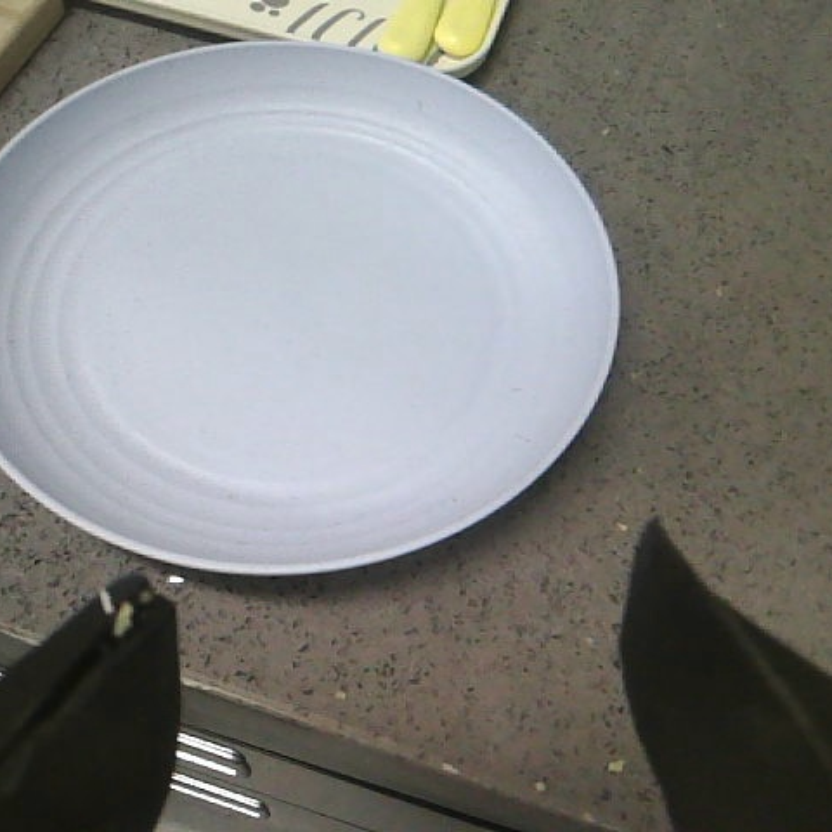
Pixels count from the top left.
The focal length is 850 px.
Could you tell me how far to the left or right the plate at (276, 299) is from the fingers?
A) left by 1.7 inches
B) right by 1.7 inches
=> A
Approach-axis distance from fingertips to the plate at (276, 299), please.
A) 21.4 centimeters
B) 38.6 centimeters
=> A
